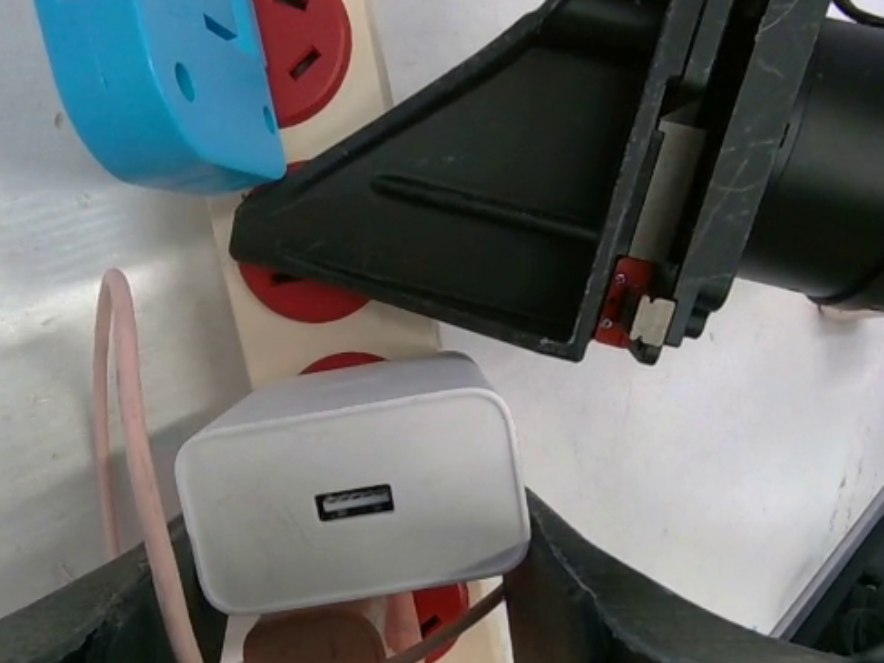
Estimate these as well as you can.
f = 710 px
Q: If x-coordinates increased from the right edge toward the left edge, would the blue plug have a lower x-coordinate than the cream power strip?
A: No.
Q: Of the two upright gridlines in a rule-of-thirds overlay, which one, right or left, is closer to the blue plug?
A: Left.
Q: Would the white USB charger need a longer hook than the cream power strip to pull it in to the camera?
A: No.
Q: If the items were listed from top to bottom as they appear in the image, would the white USB charger come after the blue plug?
A: Yes.
